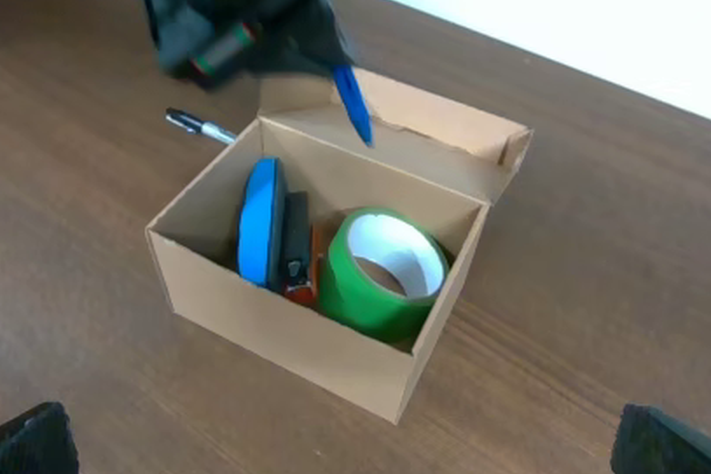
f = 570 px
Q: Quick one: lateral offset from the jaws to the blue magnetic whiteboard duster near (262, 207)?
[A] right by 6.5cm [B] left by 6.5cm
A: [B] left by 6.5cm
Q: In the image, to point at the blue pen near (345, 74), up or down for the end effector?
[A] down [B] up
A: [B] up
Q: how far the green tape roll near (379, 237) from gripper fingers
[A] 34.6cm [B] 60.4cm
A: [A] 34.6cm
Q: Tell me the sideways offset of the blue pen near (345, 74) relative to the end effector.
A: left by 0.4cm
Q: Given the gripper's current pointing direction, how far ahead of the fingertips is the blue pen near (345, 74)?
[A] 83.3cm [B] 46.1cm [C] 150.4cm [D] 25.6cm
A: [D] 25.6cm
